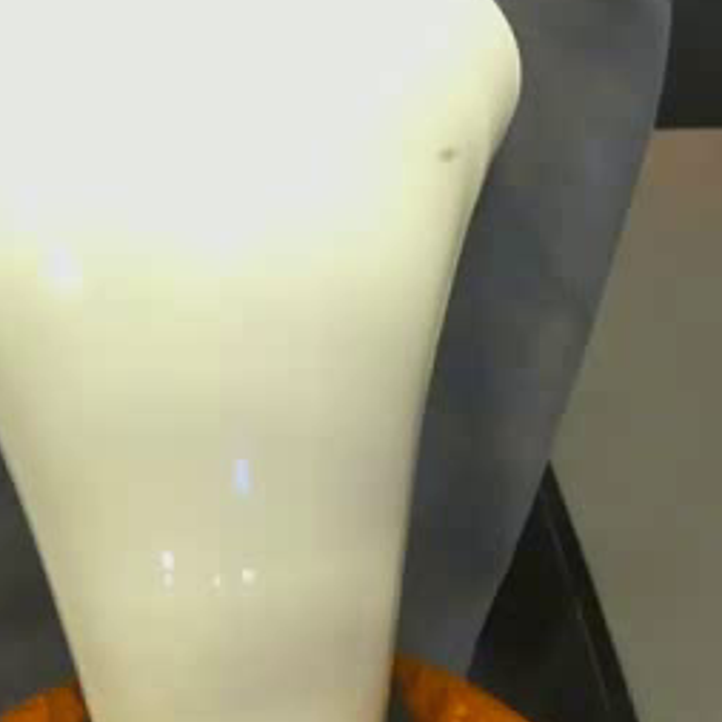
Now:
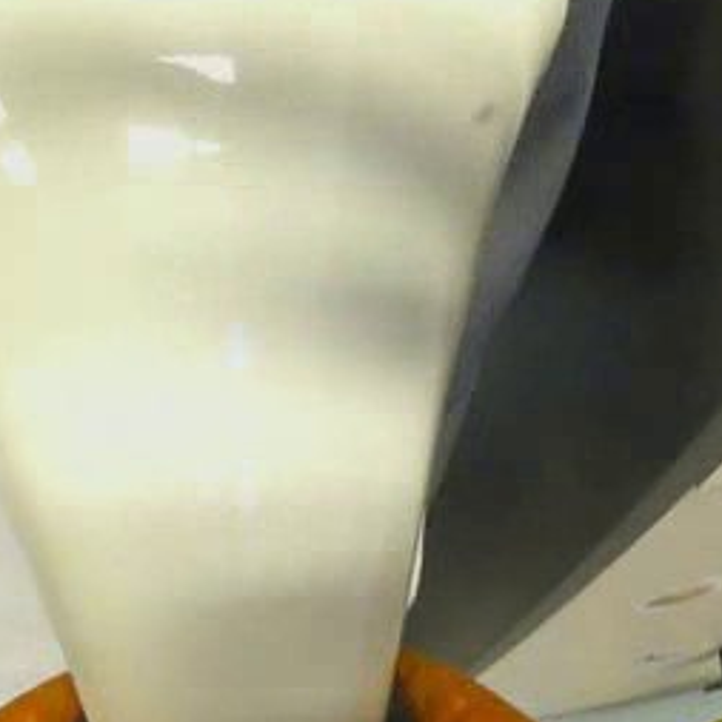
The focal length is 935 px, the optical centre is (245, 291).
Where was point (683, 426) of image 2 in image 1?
out of view
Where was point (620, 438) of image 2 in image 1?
out of view
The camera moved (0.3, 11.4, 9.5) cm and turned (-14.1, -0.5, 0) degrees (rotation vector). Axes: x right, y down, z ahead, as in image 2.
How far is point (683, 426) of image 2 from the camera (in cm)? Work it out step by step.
In image 1: out of view, so can't triangulate
Depth by eye ≈ 20.2 cm
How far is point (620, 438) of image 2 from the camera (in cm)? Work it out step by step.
In image 1: out of view, so can't triangulate
Depth by eye ≈ 23.8 cm
